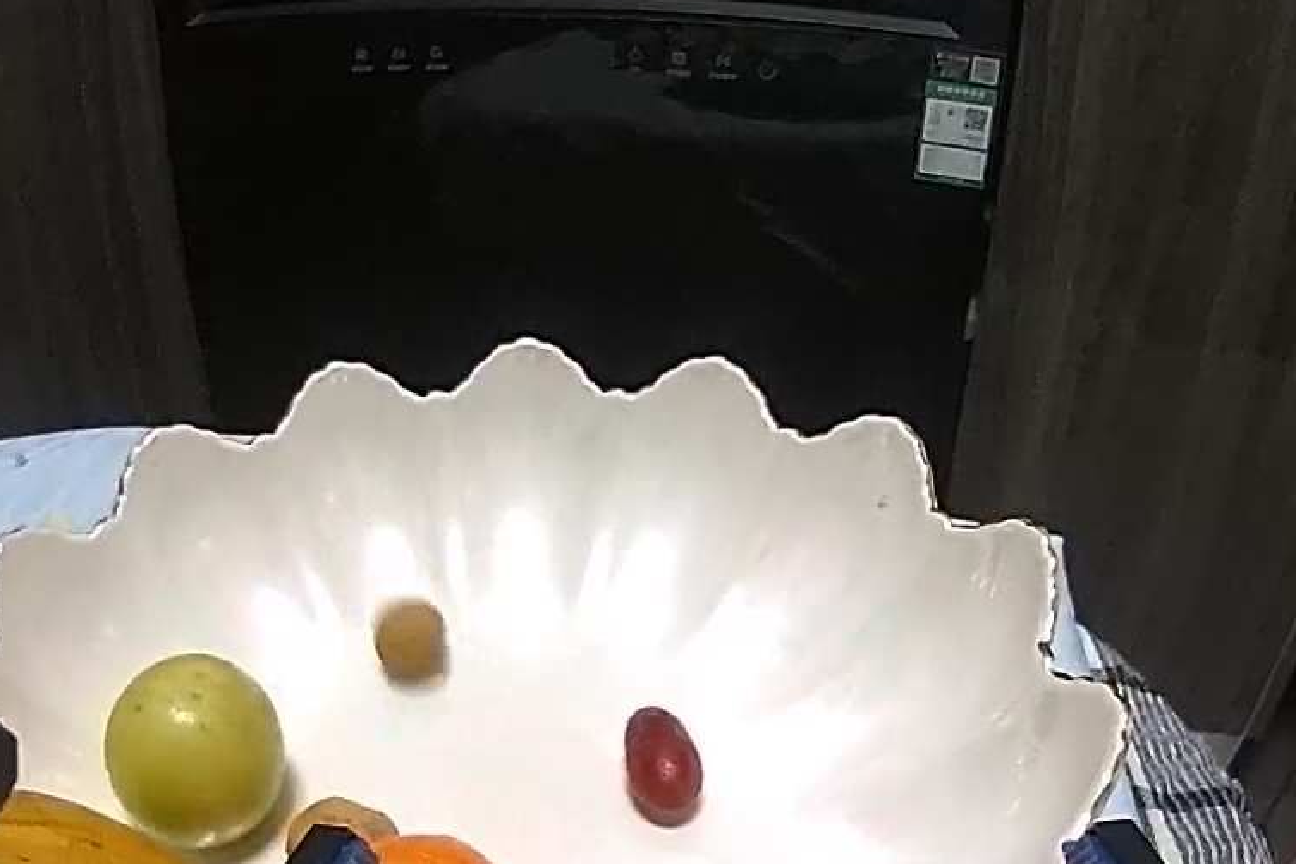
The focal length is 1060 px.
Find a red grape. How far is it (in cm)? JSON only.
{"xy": [664, 765], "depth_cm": 26.1}
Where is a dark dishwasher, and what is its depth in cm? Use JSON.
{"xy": [586, 177], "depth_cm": 65.8}
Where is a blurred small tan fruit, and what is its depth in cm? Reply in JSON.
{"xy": [409, 641], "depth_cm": 29.5}
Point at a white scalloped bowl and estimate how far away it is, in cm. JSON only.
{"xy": [535, 435], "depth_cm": 33.6}
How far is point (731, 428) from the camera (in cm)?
32.8
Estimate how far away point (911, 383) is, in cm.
71.1
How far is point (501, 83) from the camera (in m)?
0.626
